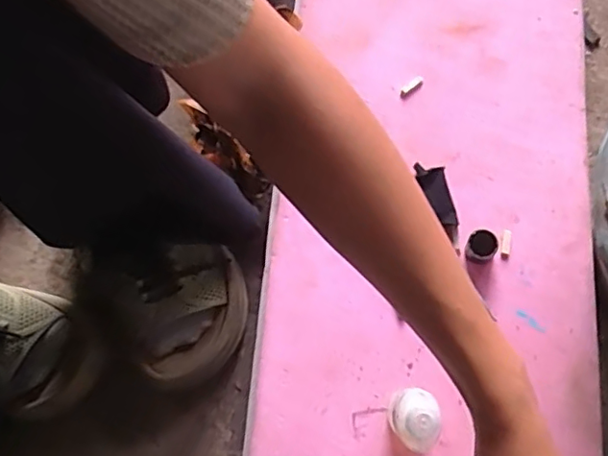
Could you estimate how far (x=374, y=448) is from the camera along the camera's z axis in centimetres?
44.1

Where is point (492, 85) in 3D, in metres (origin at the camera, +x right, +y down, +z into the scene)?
(0.173, -0.130, 0.514)

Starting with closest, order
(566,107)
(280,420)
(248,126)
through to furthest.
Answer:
(248,126) < (280,420) < (566,107)

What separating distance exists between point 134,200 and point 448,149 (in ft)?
0.88

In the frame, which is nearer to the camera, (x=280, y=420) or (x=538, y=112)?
(x=280, y=420)

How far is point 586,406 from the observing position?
430mm

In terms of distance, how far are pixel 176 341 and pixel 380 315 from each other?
173 millimetres

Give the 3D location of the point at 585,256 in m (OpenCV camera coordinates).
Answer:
(0.235, 0.024, 0.461)

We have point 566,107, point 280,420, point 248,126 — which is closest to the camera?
point 248,126

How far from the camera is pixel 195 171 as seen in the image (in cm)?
48.1

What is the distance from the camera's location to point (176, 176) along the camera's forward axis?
0.48 metres

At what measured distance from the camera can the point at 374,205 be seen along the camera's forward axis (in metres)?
0.28

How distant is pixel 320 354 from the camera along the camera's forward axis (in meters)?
0.46

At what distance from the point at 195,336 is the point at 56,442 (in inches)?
6.09

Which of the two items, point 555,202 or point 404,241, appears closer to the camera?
point 404,241

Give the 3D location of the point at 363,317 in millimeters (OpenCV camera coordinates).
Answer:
(49, 73, 468)

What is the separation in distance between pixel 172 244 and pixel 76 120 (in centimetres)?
12.1

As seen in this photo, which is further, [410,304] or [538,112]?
[538,112]

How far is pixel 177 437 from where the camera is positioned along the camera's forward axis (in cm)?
51.3

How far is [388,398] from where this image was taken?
44.8 cm

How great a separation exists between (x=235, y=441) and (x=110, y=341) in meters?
0.14

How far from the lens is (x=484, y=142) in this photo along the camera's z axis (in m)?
0.50

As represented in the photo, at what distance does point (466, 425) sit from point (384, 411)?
6.4 cm
